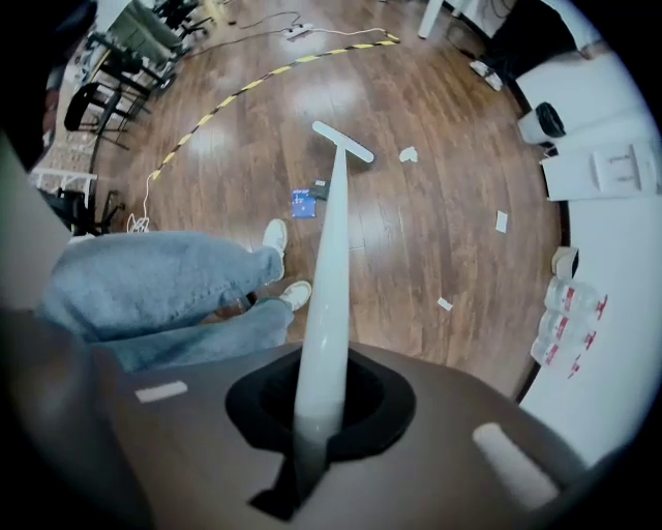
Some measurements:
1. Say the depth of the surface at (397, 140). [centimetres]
55.7
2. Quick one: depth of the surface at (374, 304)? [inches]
26.9
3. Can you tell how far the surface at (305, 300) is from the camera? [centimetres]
68.2
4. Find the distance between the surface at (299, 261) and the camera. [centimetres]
67.9
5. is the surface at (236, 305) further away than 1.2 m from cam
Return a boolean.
false
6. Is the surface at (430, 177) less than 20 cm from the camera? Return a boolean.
false
